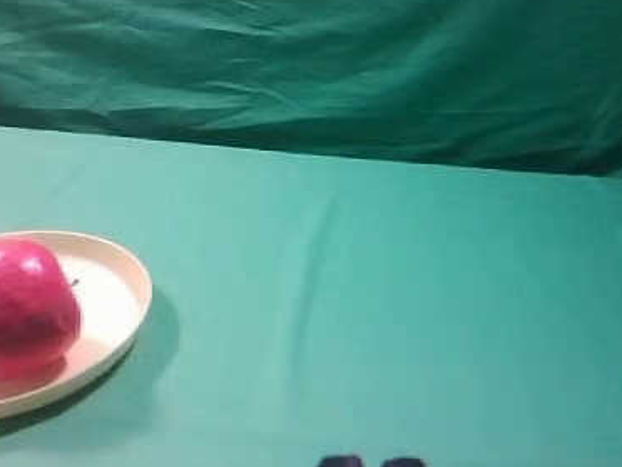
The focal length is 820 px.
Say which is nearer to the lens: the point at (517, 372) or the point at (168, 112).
Should be the point at (517, 372).

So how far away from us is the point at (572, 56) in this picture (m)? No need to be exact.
About 0.71 m.

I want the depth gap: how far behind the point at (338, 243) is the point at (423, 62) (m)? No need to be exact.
Looks like 0.11 m.

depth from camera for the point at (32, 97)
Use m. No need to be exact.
0.83 m from the camera.

